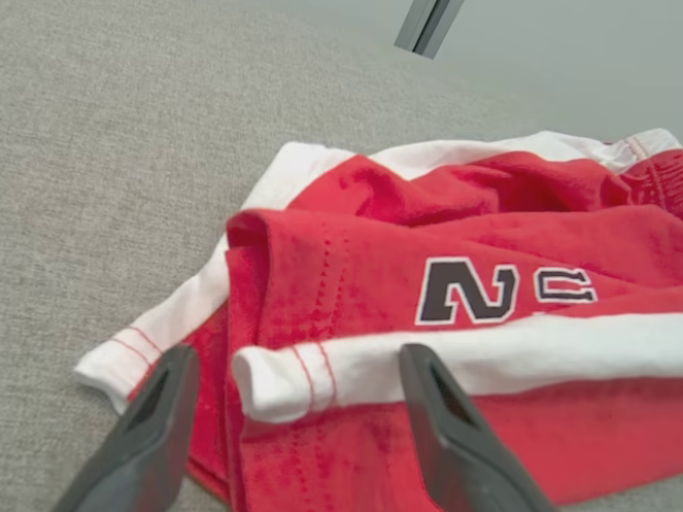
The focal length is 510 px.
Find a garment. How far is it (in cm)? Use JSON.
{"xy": [579, 273], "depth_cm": 15.2}
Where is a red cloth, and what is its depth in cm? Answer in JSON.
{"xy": [313, 477], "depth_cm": 11.7}
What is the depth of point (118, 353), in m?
0.123
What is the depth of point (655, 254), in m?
0.182
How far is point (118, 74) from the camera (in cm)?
20.7
